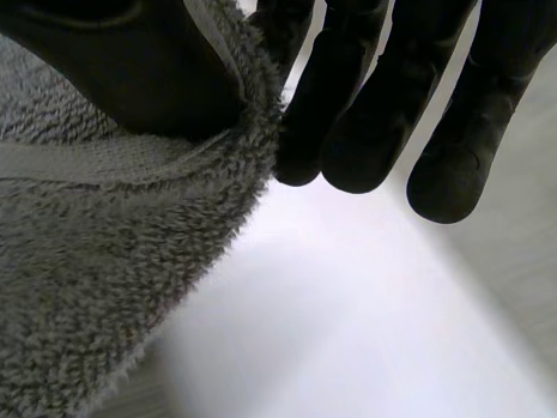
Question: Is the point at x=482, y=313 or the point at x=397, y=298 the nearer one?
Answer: Going with the point at x=397, y=298.

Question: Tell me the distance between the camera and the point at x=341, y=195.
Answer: I'd estimate 56.9 cm.

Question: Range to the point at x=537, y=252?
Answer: Approximately 54.6 cm.

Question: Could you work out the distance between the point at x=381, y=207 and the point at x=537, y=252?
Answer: 19.2 cm

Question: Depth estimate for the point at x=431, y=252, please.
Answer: Close to 61.4 cm.

